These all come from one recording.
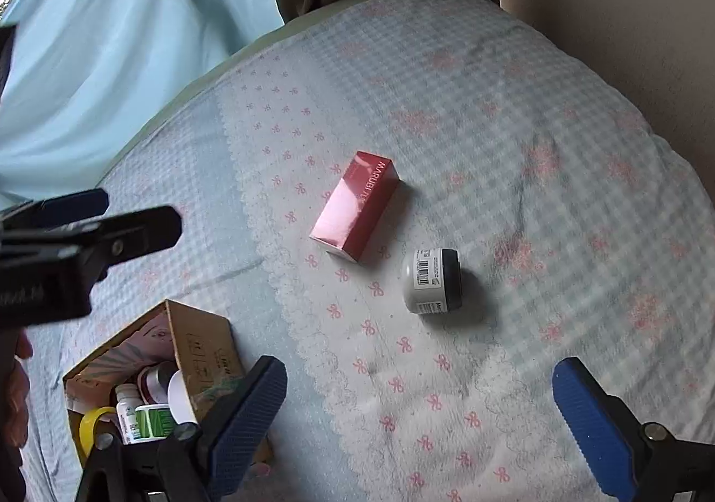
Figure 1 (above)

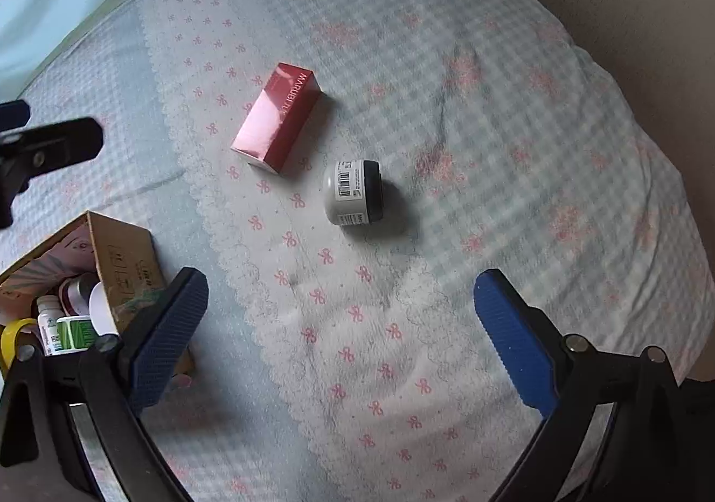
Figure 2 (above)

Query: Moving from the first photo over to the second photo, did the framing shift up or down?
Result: down
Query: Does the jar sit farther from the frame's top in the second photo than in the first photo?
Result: no
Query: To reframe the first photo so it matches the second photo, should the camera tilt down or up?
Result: down
